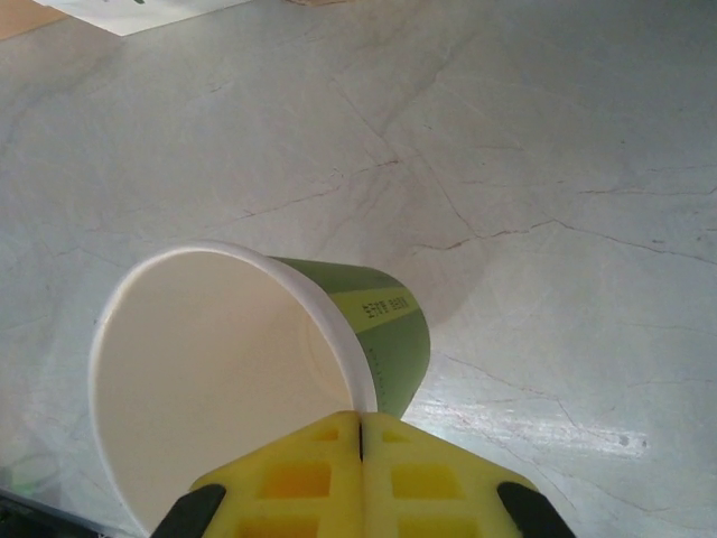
need distance the surface at x=610, y=178 to the surface at x=692, y=87 As the crow flies, the surface at x=610, y=178 to the surface at x=692, y=87 is 4.4 cm.
need distance the surface at x=208, y=200 to the surface at x=334, y=65 As the crow flies, the surface at x=208, y=200 to the surface at x=334, y=65 is 11.5 cm.
need distance the surface at x=322, y=156 to the surface at x=511, y=21 As the crow flies, the surface at x=322, y=156 to the surface at x=511, y=21 is 11.3 cm.
Range to the surface at x=631, y=164? The surface at x=631, y=164 is at a depth of 18.8 cm.
From the camera's point of view, which is nearer: the surface at x=208, y=200 or the surface at x=692, y=87? Measured from the camera, the closer of the surface at x=208, y=200 and the surface at x=692, y=87 is the surface at x=692, y=87.
